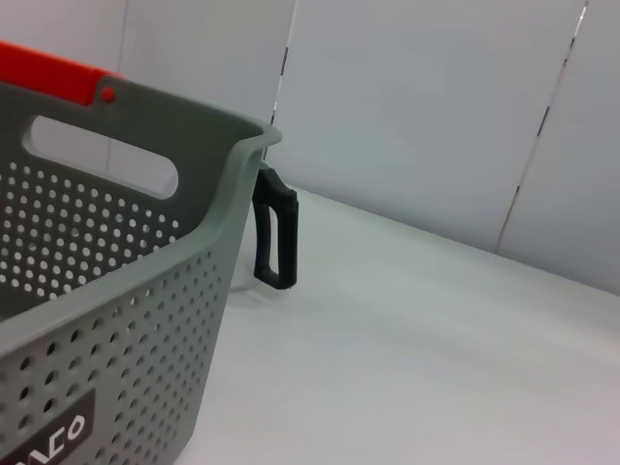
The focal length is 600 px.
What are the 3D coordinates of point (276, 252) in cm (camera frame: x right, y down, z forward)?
(-3.3, 1.9, 58.9)

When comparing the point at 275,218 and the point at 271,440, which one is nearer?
the point at 271,440

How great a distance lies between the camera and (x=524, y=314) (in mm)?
686

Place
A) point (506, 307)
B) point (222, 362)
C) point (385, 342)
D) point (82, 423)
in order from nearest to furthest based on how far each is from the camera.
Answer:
point (82, 423)
point (222, 362)
point (385, 342)
point (506, 307)

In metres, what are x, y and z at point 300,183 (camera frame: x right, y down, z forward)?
(-0.016, -0.079, 0.960)

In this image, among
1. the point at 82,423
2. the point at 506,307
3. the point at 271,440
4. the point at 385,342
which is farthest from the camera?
the point at 506,307

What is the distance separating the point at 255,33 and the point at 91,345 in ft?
2.237

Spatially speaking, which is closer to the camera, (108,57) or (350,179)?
(108,57)

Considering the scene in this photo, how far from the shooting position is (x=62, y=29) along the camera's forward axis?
0.509 m

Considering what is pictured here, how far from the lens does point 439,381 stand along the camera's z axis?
19.71 inches

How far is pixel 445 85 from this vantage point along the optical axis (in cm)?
85.7

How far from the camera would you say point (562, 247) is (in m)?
0.866

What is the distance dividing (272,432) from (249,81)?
56.6cm

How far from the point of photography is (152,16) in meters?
0.607

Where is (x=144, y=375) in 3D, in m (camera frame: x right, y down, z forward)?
(-0.069, 0.059, 0.248)

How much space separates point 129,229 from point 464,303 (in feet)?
1.384

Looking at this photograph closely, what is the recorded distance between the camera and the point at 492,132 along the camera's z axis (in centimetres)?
85.4

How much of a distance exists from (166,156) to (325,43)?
1.964 ft

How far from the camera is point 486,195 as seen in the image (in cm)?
87.9

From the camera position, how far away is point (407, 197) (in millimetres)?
914

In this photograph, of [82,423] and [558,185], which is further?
[558,185]

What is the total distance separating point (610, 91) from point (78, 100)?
2.287 ft

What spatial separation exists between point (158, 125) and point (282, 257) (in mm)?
216
